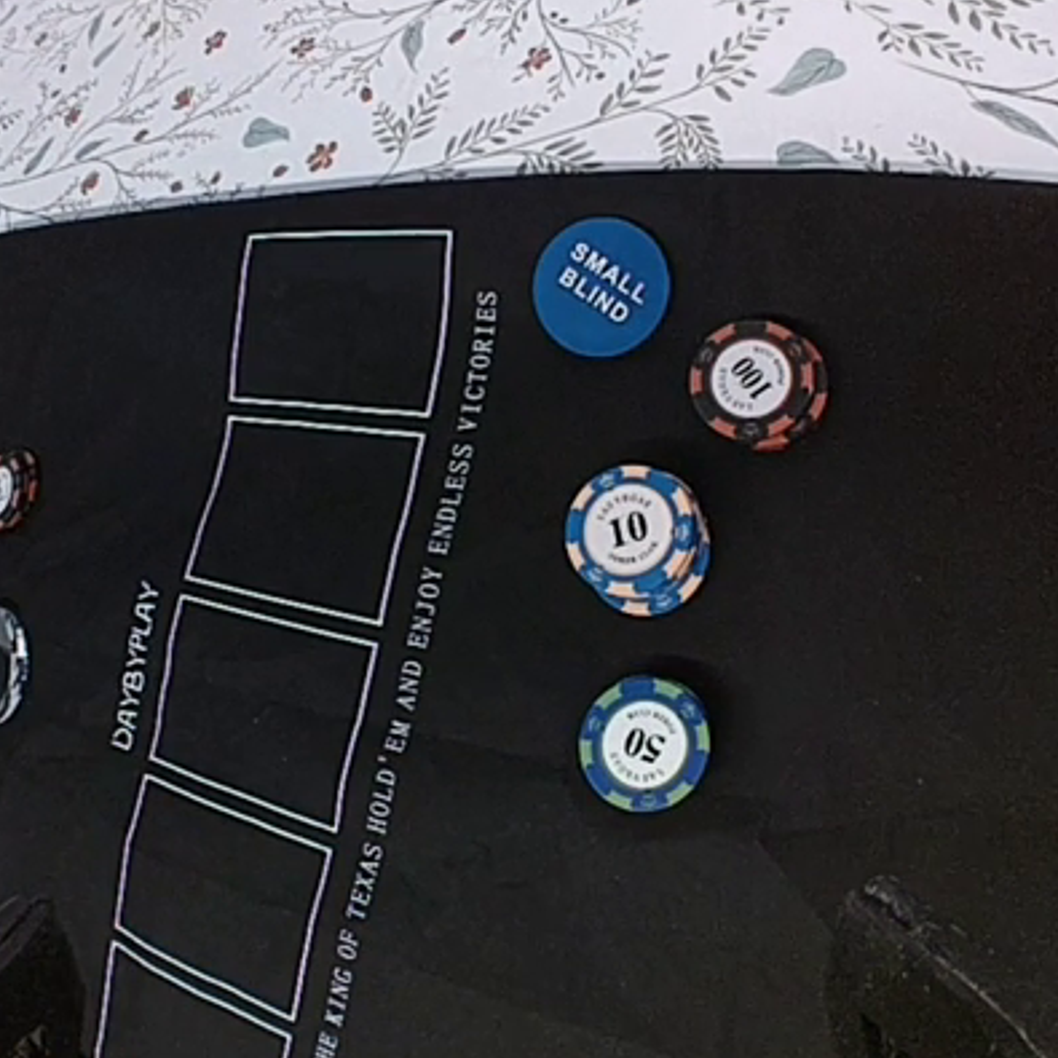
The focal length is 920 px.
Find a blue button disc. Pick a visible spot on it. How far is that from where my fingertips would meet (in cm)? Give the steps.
Where the fingertips would meet: pixel (454, 953), depth ≈ 9.3 cm
Blue button disc: pixel (601, 287), depth ≈ 30.4 cm
Forward = object depth − fingertip depth = 30.4 − 9.3 = 21.1 cm
Right of the fingertips ≈ 5.3 cm
Down from the fingertips ≈ -12.0 cm
Total distance = √(forward² + right² + down²) = √(21.1² + 5.3² + (-12.0)²) = 24.8 cm
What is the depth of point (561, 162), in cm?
33.9
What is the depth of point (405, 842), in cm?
29.4
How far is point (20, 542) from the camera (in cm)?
42.3
